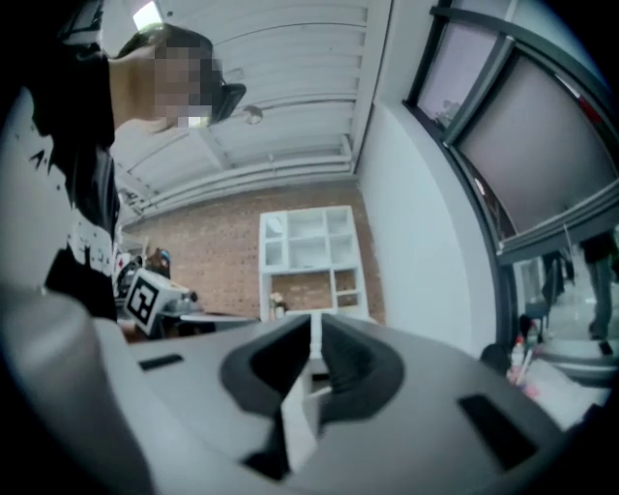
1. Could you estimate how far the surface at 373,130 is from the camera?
~1.25 m.
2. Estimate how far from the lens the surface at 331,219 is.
~1.76 m.
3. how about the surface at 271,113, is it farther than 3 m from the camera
Nope.
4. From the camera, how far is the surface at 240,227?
~1.86 m.
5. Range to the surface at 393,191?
~1.16 m.
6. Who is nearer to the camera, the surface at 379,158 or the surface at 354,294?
The surface at 379,158.
